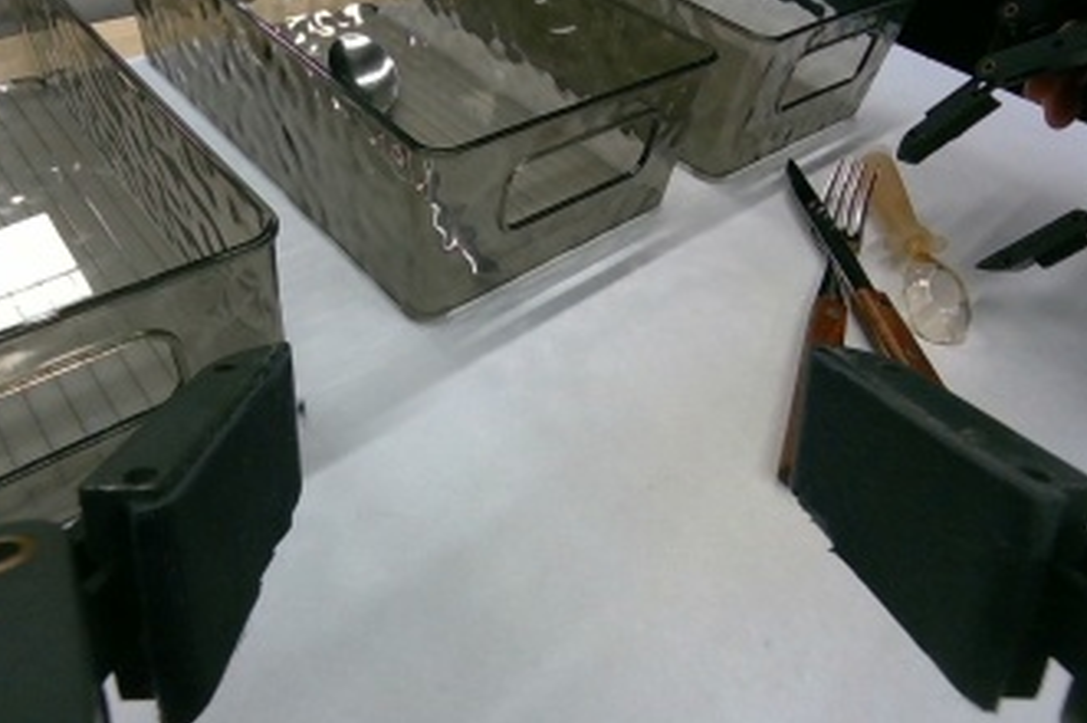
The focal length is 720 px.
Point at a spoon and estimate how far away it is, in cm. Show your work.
Location: (359, 60)
Endpoints: (332, 43), (395, 90)
Apparent size = √((395 − 332)² + (90 − 43)²) = 79 px
Real size ≈ 4.0 cm
Distance = focal length × real size ÷ apparent size = 720 × 4.0 ÷ 79 = 36.5 cm
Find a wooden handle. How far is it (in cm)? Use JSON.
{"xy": [885, 330], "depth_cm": 28.6}
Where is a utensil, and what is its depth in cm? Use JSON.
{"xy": [934, 290], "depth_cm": 31.2}
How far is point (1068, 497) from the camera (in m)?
0.063
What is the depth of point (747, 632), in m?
0.204
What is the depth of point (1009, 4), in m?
0.291
